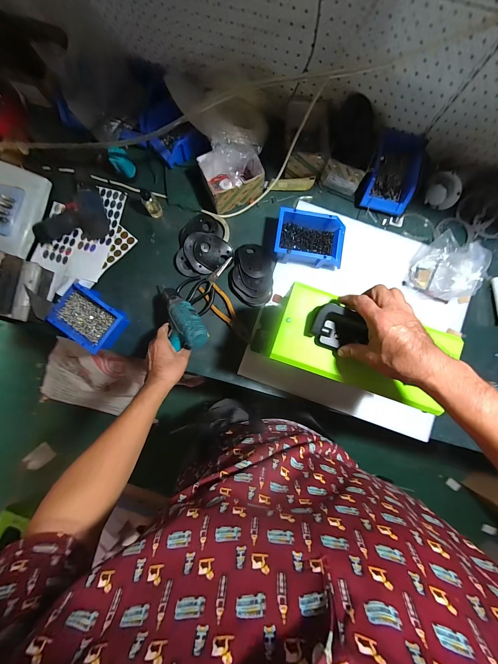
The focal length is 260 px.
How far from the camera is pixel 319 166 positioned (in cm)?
67.1

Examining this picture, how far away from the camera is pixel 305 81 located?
611mm

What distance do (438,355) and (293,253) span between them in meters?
0.433

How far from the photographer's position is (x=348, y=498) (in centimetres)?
26.2

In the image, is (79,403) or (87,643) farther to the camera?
(79,403)

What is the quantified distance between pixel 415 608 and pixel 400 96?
0.854m

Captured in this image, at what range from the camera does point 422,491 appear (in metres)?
1.396

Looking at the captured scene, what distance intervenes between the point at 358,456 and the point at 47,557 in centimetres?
152.3

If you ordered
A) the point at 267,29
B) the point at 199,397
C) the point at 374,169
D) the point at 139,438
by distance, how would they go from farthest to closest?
the point at 199,397, the point at 374,169, the point at 267,29, the point at 139,438

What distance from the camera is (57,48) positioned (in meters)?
0.609

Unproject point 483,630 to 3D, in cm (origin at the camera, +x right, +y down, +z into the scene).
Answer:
(14.7, 18.8, 16.4)

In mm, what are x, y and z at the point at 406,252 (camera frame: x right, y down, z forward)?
(435, -219, 723)

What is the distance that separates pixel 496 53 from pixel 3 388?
7.122ft

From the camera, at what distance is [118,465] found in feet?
1.238

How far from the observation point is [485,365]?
718 mm

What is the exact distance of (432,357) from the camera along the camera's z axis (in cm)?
31.0

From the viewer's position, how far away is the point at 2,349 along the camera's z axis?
137.2 centimetres

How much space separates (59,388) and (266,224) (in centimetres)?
117.8

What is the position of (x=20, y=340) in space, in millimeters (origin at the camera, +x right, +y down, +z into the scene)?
(-1176, 45, 1347)

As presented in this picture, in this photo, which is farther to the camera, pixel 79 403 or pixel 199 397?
pixel 199 397

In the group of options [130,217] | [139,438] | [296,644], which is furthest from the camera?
[130,217]

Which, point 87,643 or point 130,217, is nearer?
point 87,643

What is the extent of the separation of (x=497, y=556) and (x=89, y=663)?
2013 millimetres
